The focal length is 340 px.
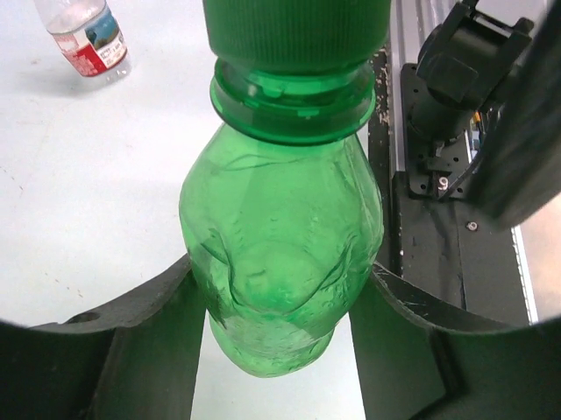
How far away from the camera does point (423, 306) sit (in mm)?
84

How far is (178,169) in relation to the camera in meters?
0.40

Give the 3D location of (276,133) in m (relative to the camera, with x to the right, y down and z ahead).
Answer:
(-0.001, -0.016, 0.069)

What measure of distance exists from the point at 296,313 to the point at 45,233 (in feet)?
1.24

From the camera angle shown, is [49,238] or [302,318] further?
[49,238]

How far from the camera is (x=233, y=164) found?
8.2 centimetres

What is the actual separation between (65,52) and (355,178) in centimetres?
44.9

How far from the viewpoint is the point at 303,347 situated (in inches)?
4.65

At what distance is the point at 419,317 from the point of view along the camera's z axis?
7.6cm

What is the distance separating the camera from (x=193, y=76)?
46.1cm

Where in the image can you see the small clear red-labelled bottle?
[83, 37]

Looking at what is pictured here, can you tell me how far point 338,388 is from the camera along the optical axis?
30.4 cm

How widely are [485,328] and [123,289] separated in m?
0.34

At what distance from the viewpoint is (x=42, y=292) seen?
33.9 cm

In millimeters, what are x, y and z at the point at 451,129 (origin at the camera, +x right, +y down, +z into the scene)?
(185, -91, 374)

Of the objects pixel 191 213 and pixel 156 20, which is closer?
pixel 191 213

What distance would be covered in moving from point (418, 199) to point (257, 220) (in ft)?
1.09

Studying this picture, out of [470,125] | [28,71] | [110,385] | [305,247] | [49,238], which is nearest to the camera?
[110,385]

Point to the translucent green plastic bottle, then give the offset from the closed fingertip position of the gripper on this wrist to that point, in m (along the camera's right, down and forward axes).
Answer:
(280, 254), offset (0.001, -0.007, -0.064)
